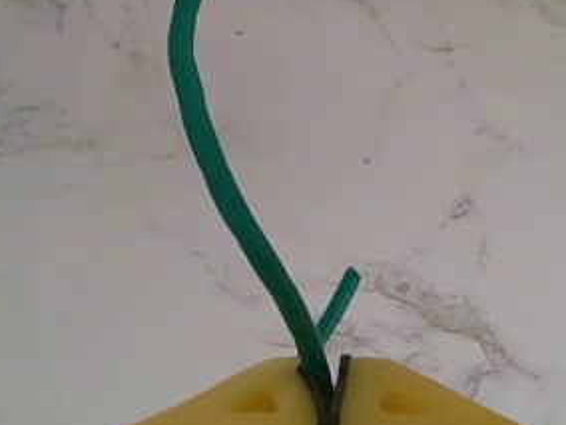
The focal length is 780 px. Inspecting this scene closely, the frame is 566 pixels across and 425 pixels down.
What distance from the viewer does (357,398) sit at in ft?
0.268

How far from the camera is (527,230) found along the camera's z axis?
0.337 meters

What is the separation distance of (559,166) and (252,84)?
14.6 centimetres

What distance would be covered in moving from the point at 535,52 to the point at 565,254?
0.094 m

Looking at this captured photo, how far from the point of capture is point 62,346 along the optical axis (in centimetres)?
27.5

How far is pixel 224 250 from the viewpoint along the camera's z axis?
0.972ft

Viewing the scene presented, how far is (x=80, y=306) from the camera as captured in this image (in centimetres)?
27.8

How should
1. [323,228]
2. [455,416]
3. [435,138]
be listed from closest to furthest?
[455,416]
[323,228]
[435,138]

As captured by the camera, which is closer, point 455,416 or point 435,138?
point 455,416

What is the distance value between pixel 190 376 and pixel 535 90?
19.9 cm

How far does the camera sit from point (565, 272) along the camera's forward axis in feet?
1.115

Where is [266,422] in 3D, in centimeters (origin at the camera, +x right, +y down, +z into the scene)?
(-0.2, 2.0, 7.7)

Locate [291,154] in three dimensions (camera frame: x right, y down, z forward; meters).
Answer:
(0.004, -0.023, 0.310)

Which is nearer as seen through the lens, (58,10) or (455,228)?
(58,10)

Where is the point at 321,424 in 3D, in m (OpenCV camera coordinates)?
(0.004, 0.020, 0.077)

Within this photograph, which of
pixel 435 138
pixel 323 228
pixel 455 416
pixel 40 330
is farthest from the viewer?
pixel 435 138

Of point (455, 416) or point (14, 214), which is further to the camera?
point (14, 214)

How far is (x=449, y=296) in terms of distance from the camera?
1.054 feet

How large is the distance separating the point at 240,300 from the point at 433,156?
104mm

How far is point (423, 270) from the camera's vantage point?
32.0cm

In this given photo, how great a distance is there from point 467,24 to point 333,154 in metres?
0.093

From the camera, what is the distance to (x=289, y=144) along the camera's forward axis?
0.311 meters

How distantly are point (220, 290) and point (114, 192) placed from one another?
2.08 inches
